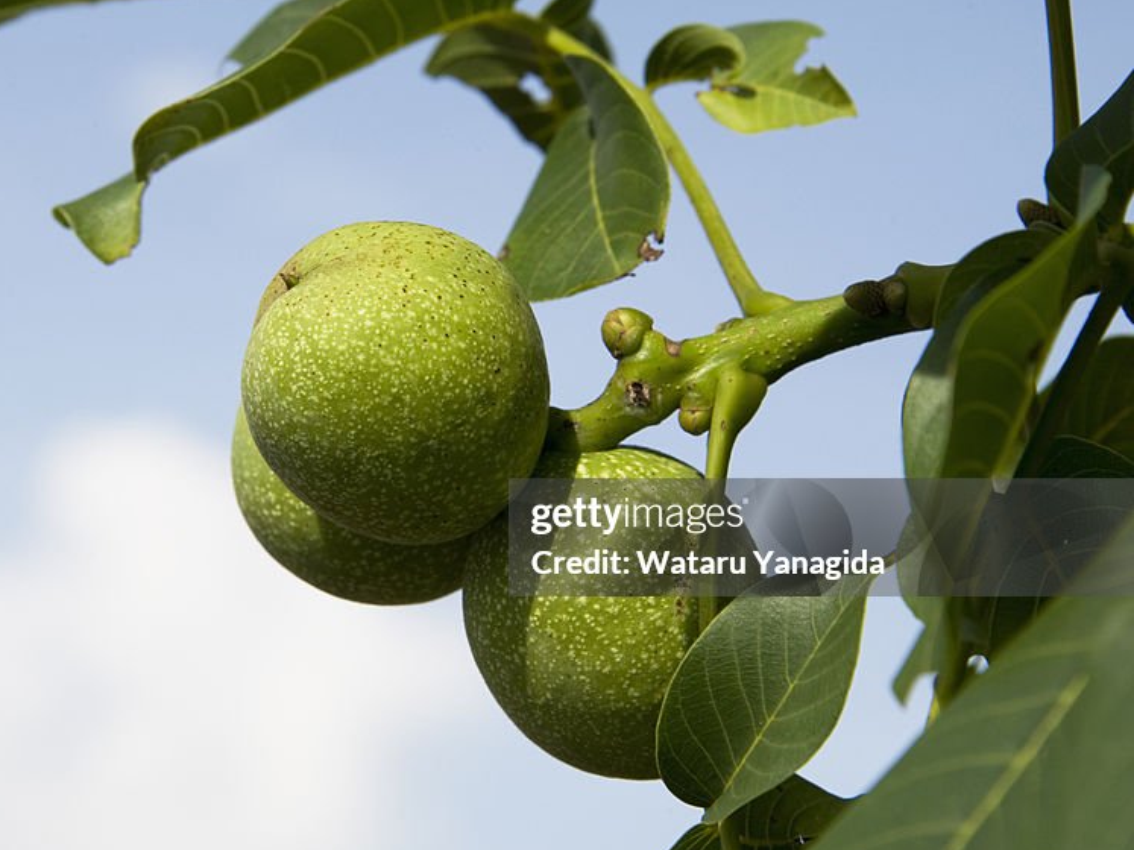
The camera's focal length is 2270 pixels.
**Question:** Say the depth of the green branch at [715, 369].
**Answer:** 32.8 cm

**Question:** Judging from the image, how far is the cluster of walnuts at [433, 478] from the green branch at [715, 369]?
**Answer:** 4.5 cm

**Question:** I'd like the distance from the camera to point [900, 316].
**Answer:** 31.5 cm

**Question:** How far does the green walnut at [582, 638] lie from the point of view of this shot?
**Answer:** 31.9 cm

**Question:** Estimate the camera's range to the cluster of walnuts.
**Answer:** 31.7 cm

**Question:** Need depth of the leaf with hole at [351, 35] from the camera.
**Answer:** 35.8 cm

